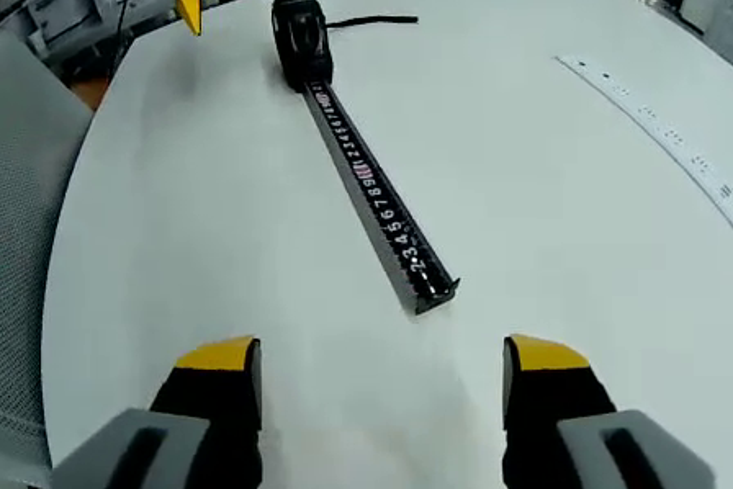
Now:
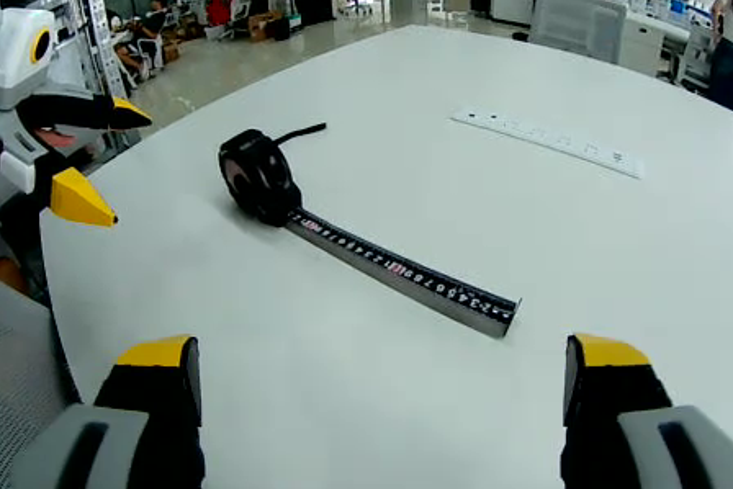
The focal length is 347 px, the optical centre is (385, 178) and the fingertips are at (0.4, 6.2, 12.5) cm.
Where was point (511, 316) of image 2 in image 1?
[441, 296]
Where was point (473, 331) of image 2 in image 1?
[391, 288]
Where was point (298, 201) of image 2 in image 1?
[328, 74]
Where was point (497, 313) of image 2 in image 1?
[424, 281]
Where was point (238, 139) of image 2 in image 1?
out of view
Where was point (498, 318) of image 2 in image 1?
[420, 288]
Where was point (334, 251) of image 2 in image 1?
[324, 130]
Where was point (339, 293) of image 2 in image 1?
[301, 177]
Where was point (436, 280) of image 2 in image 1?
[390, 203]
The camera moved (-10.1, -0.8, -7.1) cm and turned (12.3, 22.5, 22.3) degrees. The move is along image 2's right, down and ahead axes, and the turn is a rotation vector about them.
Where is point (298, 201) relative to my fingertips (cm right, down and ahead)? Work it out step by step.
In image 1: (328, 74)
Lens distortion: small
Corrected for the turn = (328, 74) rotated by (-12.3, -22.5, -22.3) degrees = (150, 201)
Disparity in x = 150 − 298 = -148 px
Pixels from centre = 150 − 385 = -235 px
Depth = (focal length × move right − pixels from centre × move ahead) / disparity = (347 × (-10.1) − (-235) × (-7.1)) / (-148) = (-3504.7 − 1668.5) / (-148) = -5173.2 / (-148) = 35.0 cm
Right of the camera ≈ -9.0 cm
Down from the camera ≈ 2.4 cm
Offset = (right, down, depth) − fingertips = (-9.0, 2.4, 35.0) − (0.4, 6.2, 12.5) = (-9.4, -3.8, 22.5) cm
Between the fingers? no
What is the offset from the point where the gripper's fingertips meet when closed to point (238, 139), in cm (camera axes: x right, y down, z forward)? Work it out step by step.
In image 1: out of view, so can't triangulate
Depth ≈ 31.7 cm
Right of the camera ≈ -14.5 cm
Down from the camera ≈ -3.8 cm
Offset = (right, down, depth) − fingertips = (-14.5, -3.8, 31.7) − (0.4, 6.2, 12.5) = (-14.9, -10.0, 19.2) cm
Between the fingers? no
